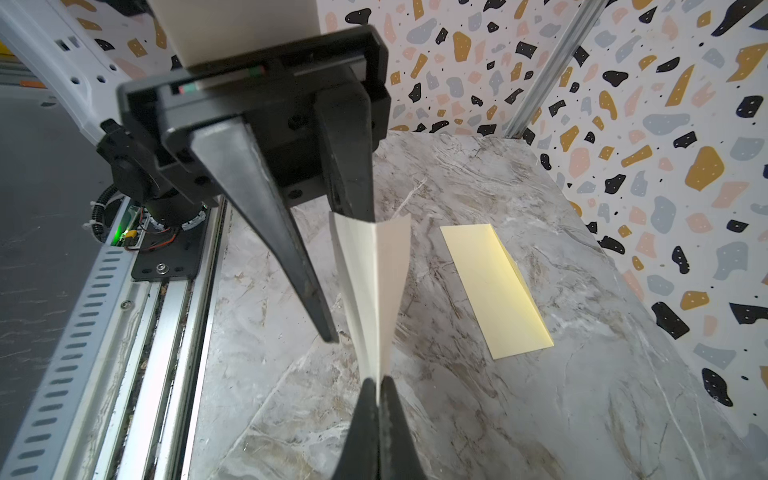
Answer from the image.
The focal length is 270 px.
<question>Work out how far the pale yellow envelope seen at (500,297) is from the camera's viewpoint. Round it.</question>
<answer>0.43 meters</answer>
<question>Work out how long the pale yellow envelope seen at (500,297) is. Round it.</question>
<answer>0.22 meters</answer>
